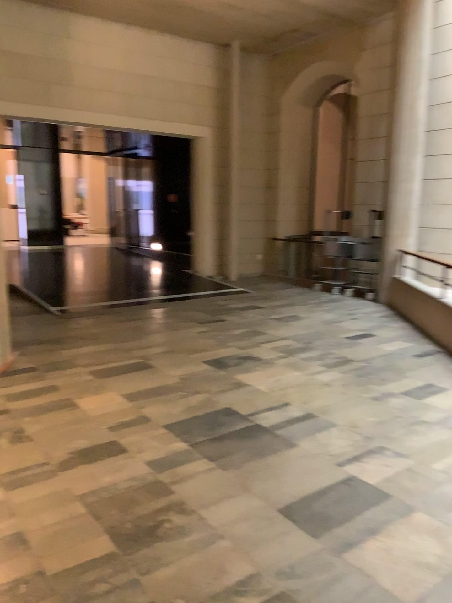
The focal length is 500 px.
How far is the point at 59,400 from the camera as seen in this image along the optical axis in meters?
3.95

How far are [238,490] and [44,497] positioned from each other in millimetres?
1026

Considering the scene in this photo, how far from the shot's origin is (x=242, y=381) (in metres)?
4.45

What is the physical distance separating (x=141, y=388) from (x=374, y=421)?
74.6 inches

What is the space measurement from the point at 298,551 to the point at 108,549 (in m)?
0.86

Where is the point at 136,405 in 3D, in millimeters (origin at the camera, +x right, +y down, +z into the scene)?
(-702, 818, 3900)

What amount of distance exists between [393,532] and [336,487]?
425 millimetres

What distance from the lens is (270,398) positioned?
13.3ft

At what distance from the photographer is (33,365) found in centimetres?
474

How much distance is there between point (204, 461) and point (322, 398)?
1.38m

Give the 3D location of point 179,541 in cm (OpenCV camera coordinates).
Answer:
(-22, 111, 231)

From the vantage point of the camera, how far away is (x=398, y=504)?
8.59 ft

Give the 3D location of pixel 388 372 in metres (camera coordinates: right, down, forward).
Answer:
(1.51, 0.67, 4.68)

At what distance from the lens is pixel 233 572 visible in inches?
83.3

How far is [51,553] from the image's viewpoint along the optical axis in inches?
88.0

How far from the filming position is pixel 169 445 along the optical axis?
325 cm

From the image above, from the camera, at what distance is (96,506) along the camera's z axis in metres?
2.58
